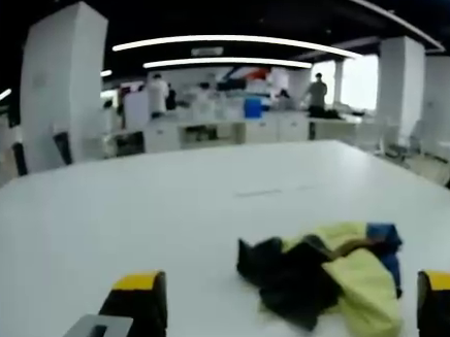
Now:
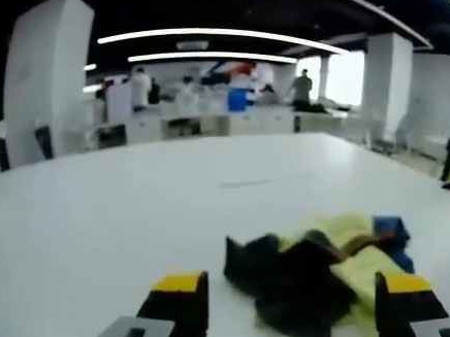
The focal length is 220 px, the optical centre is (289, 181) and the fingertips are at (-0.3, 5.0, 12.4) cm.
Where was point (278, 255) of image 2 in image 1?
[281, 255]
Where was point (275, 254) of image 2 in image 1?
[278, 253]
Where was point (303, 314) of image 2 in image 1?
[298, 303]
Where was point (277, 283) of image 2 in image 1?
[278, 277]
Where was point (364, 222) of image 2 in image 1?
[359, 228]
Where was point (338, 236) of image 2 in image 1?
[333, 240]
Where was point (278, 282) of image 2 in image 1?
[279, 276]
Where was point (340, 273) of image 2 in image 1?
[330, 270]
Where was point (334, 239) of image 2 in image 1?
[329, 242]
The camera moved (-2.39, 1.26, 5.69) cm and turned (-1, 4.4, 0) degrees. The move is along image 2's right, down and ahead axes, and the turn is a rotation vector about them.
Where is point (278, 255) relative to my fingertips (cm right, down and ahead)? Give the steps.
In image 1: (281, 255)
Lens distortion: small
With the camera's turn undone = (281, 255) rotated by (1, -4.4, 0) degrees = (264, 251)
Disparity in x = 264 - 278 = -14 px
Pixels from centre = 264 - 289 = -25 px
Depth = (focal length × move right - pixels from centre × move ahead) / disparity = (220 × (-2.39) - (-25) × 5.69) / (-14) = (-525.8 - (-142.25)) / (-14) = -383.55 / (-14) = 27.4 cm
Right of the camera ≈ -1.5 cm
Down from the camera ≈ 9.6 cm
Offset = (right, down, depth) - fingertips = (-1.5, 9.6, 27.4) - (-0.3, 5.0, 12.4) = (-1.2, 4.6, 15.0) cm
Between the fingers? no
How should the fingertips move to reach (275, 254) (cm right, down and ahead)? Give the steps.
In image 1: (278, 253)
Lens distortion: small
With the camera's turn undone = (278, 253) rotated by (1, -4.4, 0) degrees = (261, 249)
Disparity in x = 261 - 275 = -14 px
Pixels from centre = 261 - 289 = -28 px
Depth = (focal length × move right - pixels from centre × move ahead) / disparity = (220 × (-2.39) - (-28) × 5.69) / (-14) = (-525.8 - (-159.32)) / (-14) = -366.48 / (-14) = 26.2 cm
Right of the camera ≈ -1.8 cm
Down from the camera ≈ 9.0 cm
Offset = (right, down, depth) - fingertips = (-1.8, 9.0, 26.2) - (-0.3, 5.0, 12.4) = (-1.5, 4.0, 13.8) cm
Between the fingers? no
